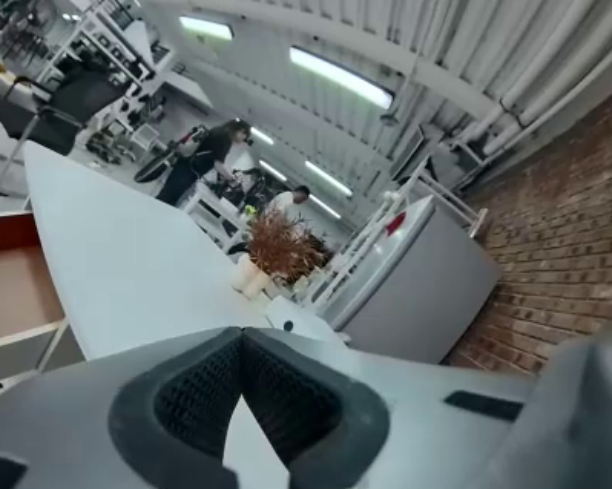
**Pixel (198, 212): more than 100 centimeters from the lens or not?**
Yes.

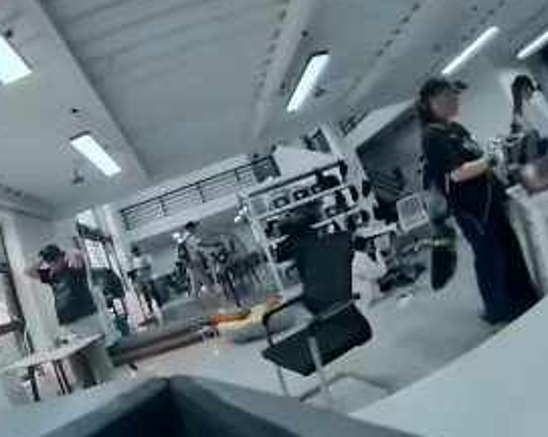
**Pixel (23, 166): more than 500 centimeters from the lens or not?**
No.

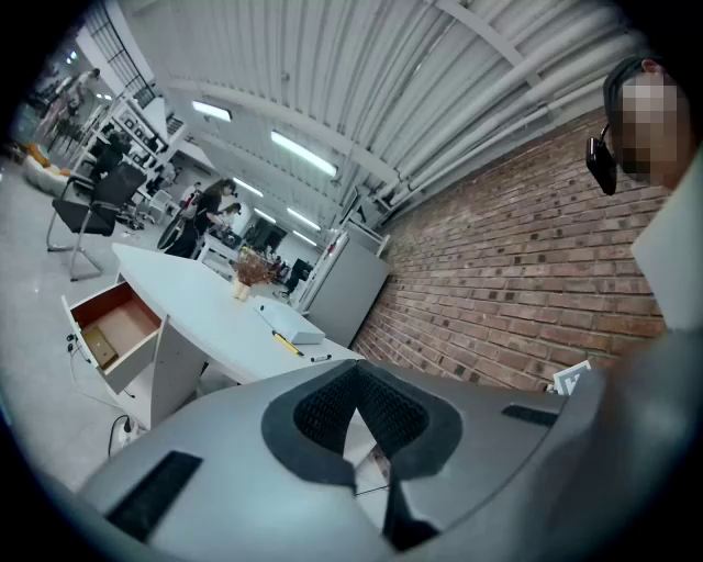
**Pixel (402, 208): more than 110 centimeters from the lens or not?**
Yes.

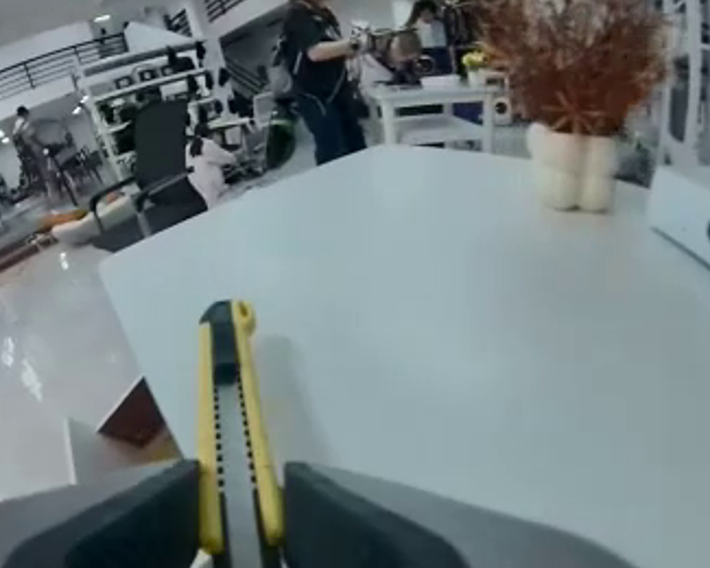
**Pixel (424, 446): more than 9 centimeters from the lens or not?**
Yes.

